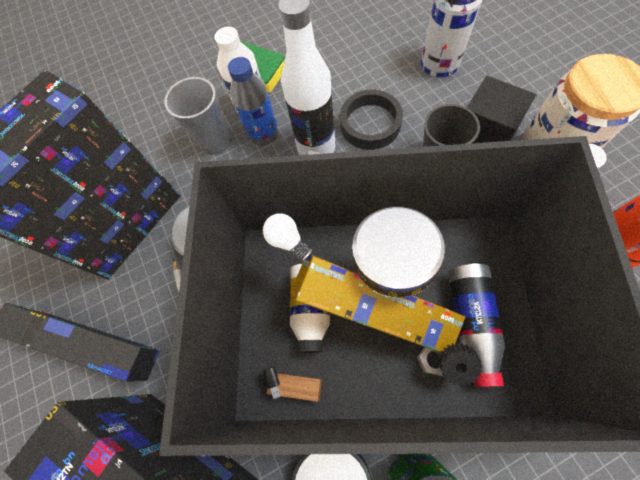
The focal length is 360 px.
Between the spot at pixel (282, 2) and the cup seen at (450, 126), the one closer to the camera is the spot at pixel (282, 2).
From the lens, the can seen at (398, 251) is about 332mm away.
Between the spot at pixel (423, 384) and the spot at pixel (84, 275), the one lying at greater depth is the spot at pixel (84, 275).
The photo places the spot at pixel (316, 301) at a depth of 350mm.
From the camera's viewpoint, the farther of the spot at pixel (125, 25) and the spot at pixel (260, 254) is the spot at pixel (125, 25).
From the viewpoint of this photo, the box seen at (499, 109) is 484mm away.
As the crow flies, the can seen at (398, 251) to the spot at pixel (125, 25) is 723mm.
